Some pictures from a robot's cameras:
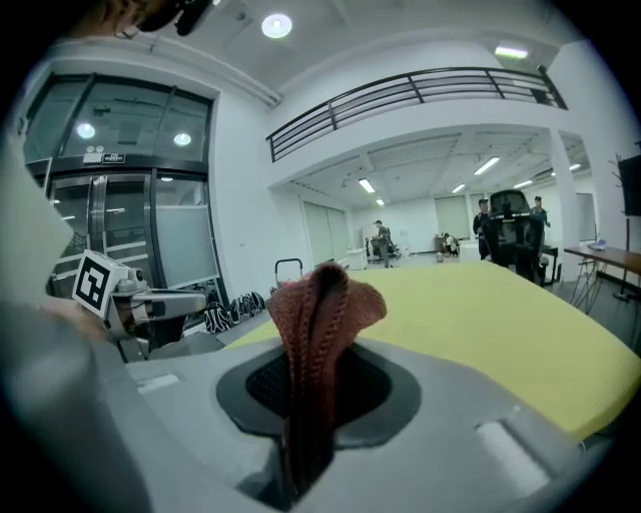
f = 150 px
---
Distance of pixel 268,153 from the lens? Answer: I'd estimate 2.88 metres.
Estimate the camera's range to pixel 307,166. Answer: The camera is 2.39 metres from pixel 307,166.
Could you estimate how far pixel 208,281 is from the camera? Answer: 2.23 metres.
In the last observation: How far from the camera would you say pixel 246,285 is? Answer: That's 2.45 metres.
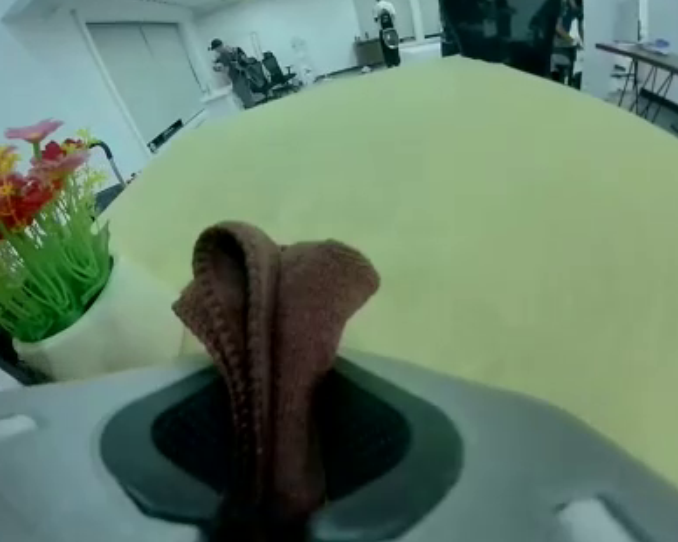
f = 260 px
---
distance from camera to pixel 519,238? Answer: About 0.22 metres from the camera.
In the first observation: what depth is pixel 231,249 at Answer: It's about 2.25 metres away.
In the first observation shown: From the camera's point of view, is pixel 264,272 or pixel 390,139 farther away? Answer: Probably pixel 264,272.
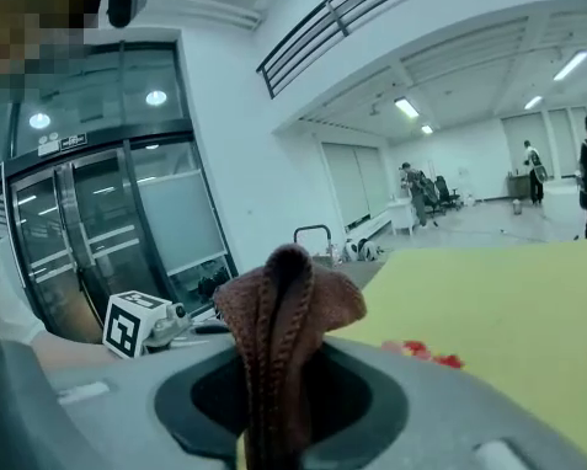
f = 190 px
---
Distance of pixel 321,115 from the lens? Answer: I'd say 3.08 metres.
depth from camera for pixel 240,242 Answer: 2.39 metres.
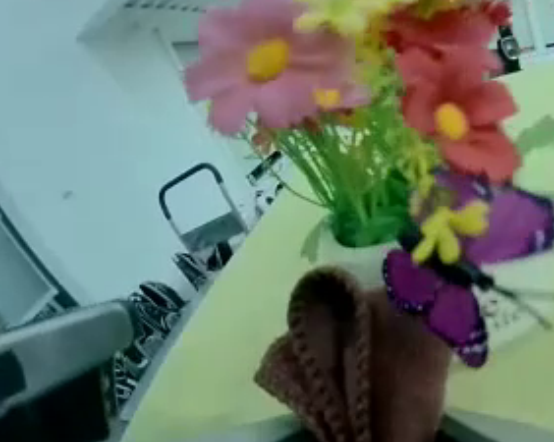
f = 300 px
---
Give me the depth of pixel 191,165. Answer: That's 3.26 metres.
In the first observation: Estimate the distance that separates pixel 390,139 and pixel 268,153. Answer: About 2.53 metres.
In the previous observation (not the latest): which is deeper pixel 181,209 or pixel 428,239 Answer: Farther: pixel 428,239
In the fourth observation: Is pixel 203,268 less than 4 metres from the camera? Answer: yes
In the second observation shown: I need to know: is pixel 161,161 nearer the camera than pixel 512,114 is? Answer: no
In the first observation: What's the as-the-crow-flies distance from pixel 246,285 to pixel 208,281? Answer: It's about 0.68 metres.
